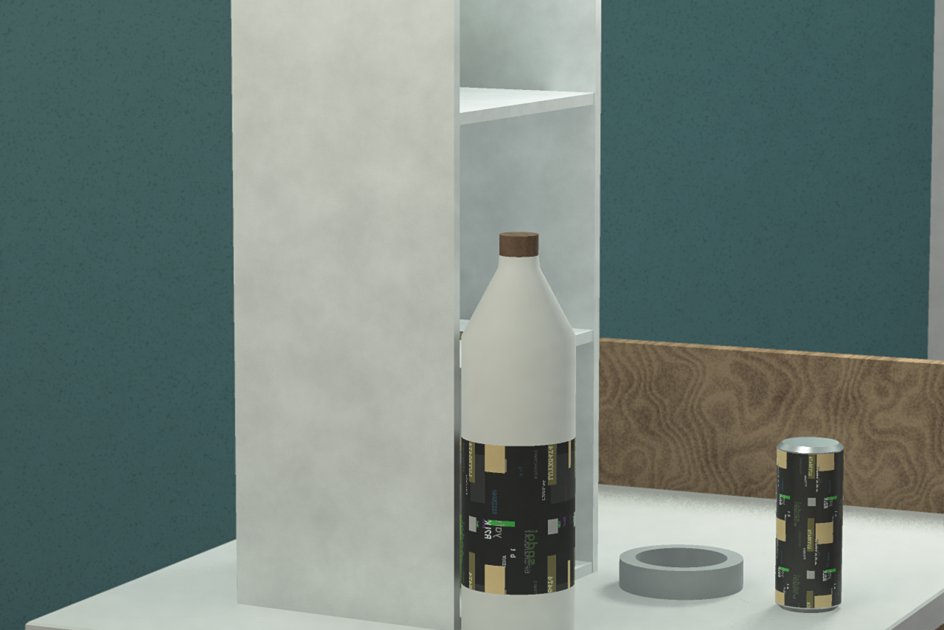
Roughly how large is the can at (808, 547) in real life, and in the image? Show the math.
Real span ≈ 13.9 cm
Endpoints: (808, 612), (810, 437)
Span in pixels = √((810 - 808)² + (612 - 437)²) = 175 px
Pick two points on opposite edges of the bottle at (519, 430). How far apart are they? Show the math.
Real span ≈ 8.6 cm
Endpoints: (462, 430), (574, 430)
Span in pixels = 574 - 462 = 112 px
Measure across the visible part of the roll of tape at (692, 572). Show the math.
Real span ≈ 10.0 cm
Endpoints: (619, 572), (743, 572)
Span in pixels = 743 - 619 = 124 px
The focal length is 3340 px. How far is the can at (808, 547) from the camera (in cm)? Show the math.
Distance from the camera = focal length · real span / span in pixels = 3340 · 13.9 / 175 = 265.3 cm
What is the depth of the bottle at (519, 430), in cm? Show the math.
Distance from the camera = focal length · real span / span in pixels = 3340 · 8.6 / 112 = 256.5 cm
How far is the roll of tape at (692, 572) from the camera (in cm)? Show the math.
Distance from the camera = focal length · real span / span in pixels = 3340 · 10.0 / 124 = 269.4 cm
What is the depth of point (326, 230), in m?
2.603
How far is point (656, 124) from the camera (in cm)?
561.3
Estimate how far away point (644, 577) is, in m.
2.710
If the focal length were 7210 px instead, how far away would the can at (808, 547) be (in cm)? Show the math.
Distance from the camera = focal length · real span / span in pixels = 7210 · 13.9 / 175 = 572.7 cm
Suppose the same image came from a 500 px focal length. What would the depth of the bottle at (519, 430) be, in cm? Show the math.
Distance from the camera = focal length · real span / span in pixels = 500 · 8.6 / 112 = 38.4 cm
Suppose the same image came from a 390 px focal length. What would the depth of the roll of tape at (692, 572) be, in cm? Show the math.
Distance from the camera = focal length · real span / span in pixels = 390 · 10.0 / 124 = 31.5 cm
